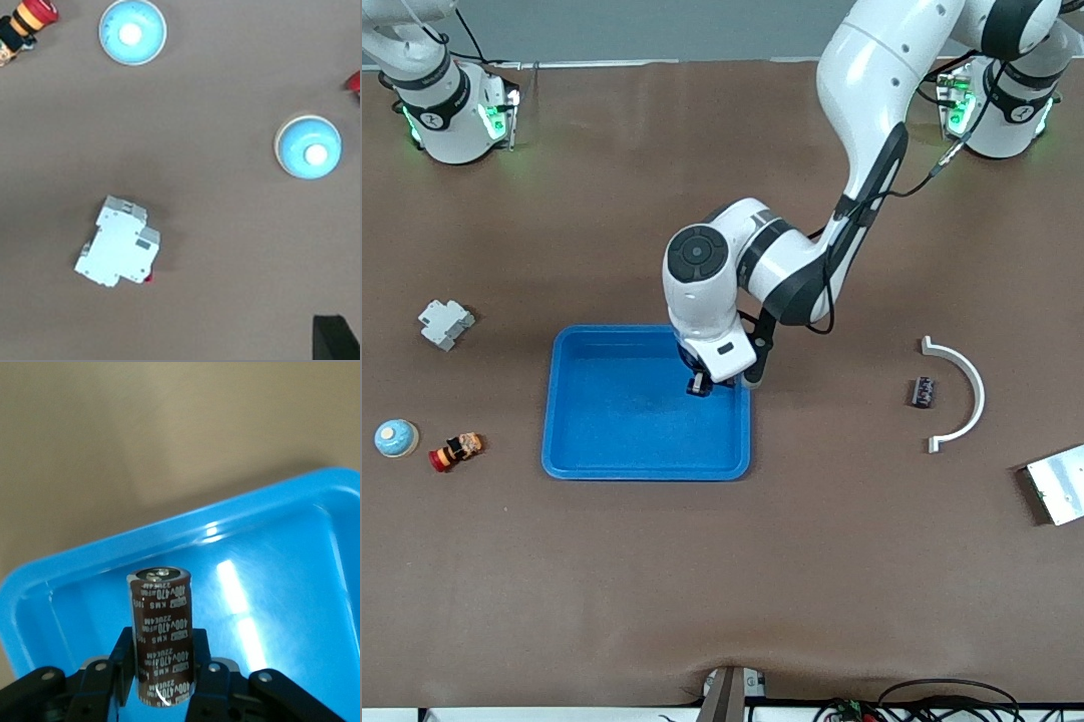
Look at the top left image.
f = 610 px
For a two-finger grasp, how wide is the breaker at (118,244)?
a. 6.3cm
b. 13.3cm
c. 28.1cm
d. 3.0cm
a.
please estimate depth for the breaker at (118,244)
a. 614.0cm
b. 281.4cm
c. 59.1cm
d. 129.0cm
c.
